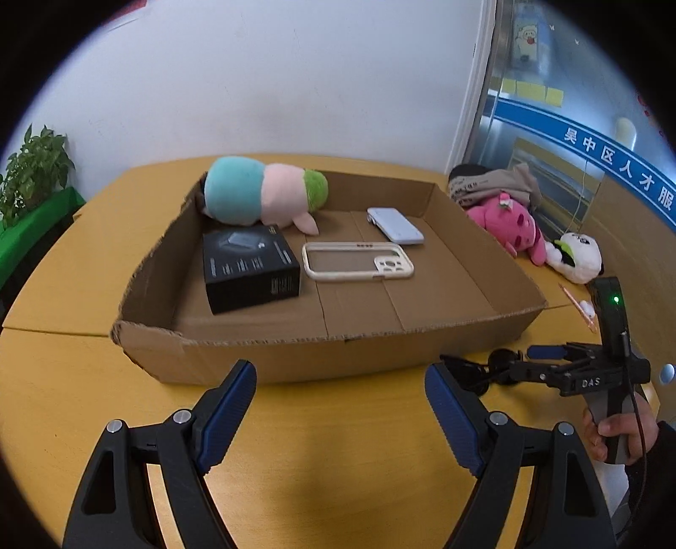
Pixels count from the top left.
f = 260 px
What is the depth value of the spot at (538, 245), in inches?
Approx. 19.0 inches

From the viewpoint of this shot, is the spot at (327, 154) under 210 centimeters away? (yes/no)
Yes

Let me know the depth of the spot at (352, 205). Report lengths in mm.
Approx. 474 millimeters

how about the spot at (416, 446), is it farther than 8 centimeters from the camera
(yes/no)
Yes

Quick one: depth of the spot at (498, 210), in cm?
Approx. 48.0 centimeters

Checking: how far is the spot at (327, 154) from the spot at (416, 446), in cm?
Approx. 92.6 centimeters

